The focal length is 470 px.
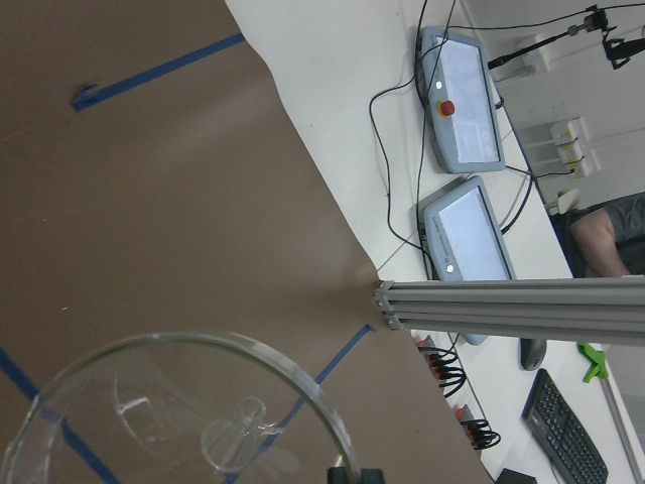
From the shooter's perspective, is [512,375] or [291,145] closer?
[291,145]

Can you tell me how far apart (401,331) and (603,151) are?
6.538 ft

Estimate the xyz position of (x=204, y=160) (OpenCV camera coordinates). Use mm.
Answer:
(-129, -91, 508)

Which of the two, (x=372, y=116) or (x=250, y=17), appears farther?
(x=372, y=116)

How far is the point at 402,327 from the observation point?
2.098 feet

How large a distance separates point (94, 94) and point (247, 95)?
6.63 inches

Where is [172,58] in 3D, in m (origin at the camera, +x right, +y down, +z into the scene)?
(-0.159, -0.196, 0.495)

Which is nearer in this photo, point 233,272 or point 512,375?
point 233,272

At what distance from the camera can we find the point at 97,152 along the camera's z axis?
0.441 meters

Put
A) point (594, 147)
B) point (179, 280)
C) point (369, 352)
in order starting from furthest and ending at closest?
point (594, 147), point (369, 352), point (179, 280)

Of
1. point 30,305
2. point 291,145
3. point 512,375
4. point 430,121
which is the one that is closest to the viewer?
point 30,305

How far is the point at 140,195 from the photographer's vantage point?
1.518ft

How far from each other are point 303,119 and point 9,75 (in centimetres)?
40.9

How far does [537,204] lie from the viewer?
1.172 meters

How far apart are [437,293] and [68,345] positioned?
0.393 meters

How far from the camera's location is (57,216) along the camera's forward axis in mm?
416

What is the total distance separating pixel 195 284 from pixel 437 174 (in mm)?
596

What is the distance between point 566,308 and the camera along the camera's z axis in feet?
1.482

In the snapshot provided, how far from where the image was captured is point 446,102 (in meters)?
0.893

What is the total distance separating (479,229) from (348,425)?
522mm

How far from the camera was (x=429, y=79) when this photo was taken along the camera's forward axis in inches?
35.03

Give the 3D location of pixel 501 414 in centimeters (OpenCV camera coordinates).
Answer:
(35.7, 34.1, 93.9)

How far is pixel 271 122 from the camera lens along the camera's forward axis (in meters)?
0.566
